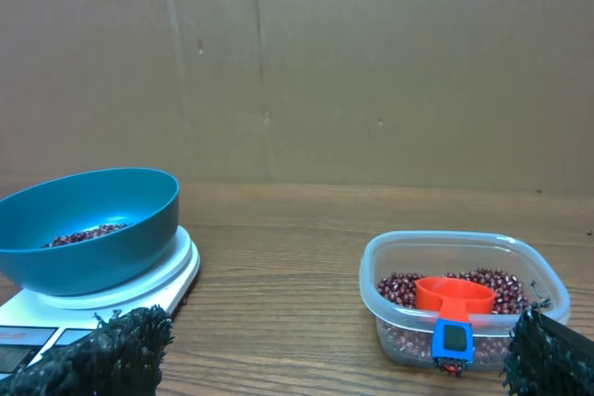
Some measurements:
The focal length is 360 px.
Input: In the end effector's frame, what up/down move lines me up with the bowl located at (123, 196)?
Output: Down 10.3 cm
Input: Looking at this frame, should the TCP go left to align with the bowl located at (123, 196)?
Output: Yep
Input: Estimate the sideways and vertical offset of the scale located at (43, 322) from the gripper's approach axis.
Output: Left 26.3 cm / down 15.8 cm
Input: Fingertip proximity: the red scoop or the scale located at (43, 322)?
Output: The red scoop
